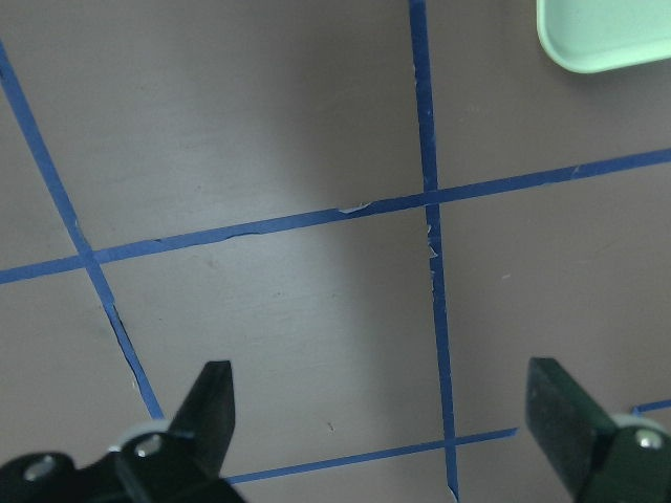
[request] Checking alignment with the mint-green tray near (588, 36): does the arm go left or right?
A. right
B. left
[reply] A
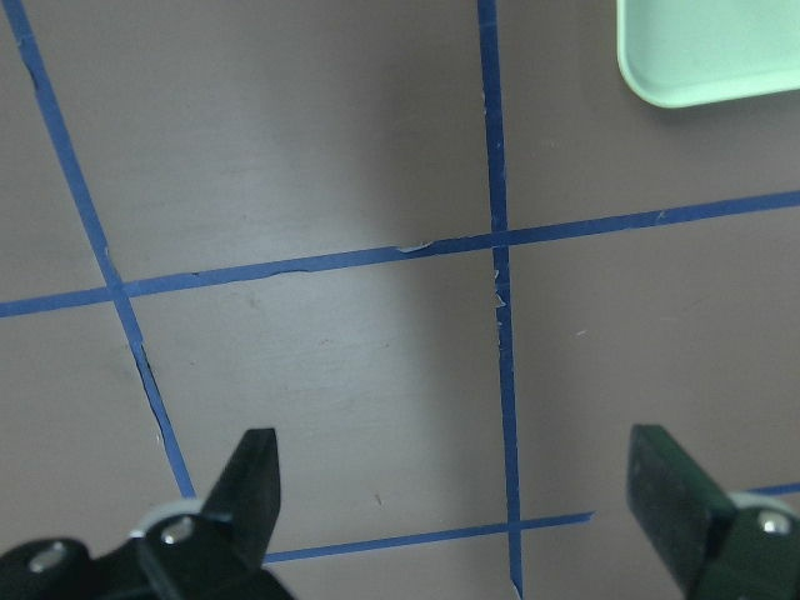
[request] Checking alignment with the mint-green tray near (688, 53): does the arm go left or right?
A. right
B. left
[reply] A
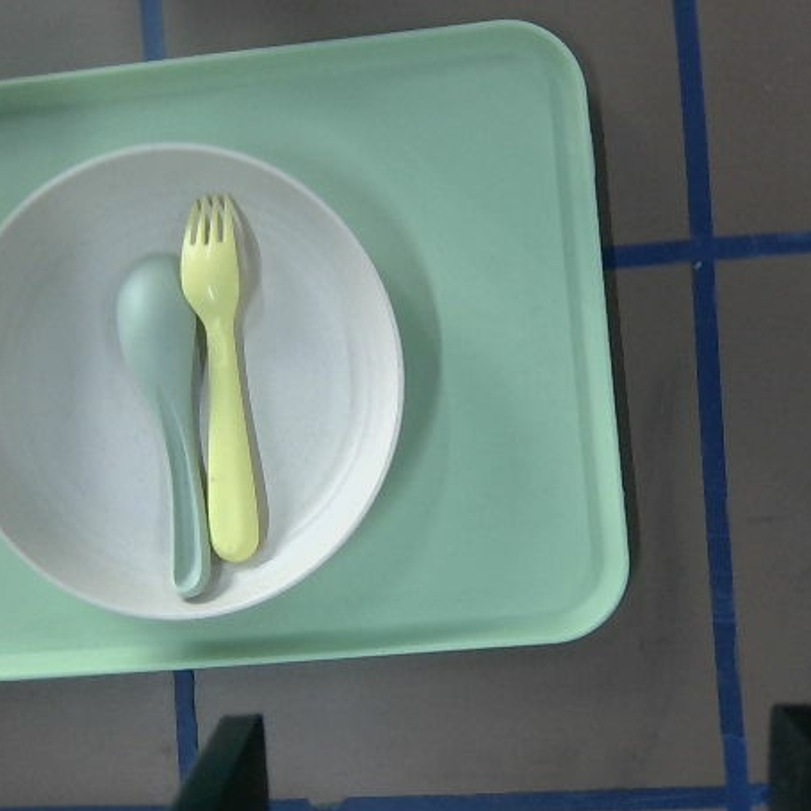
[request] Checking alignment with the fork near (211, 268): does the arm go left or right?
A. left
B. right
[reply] A
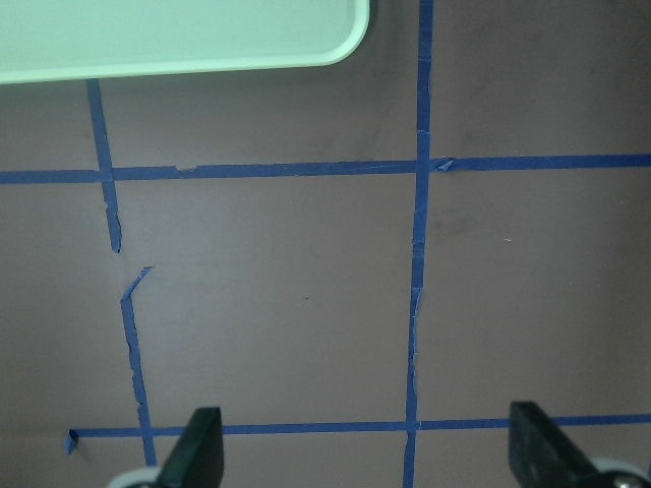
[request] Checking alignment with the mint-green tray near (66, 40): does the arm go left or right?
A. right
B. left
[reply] B
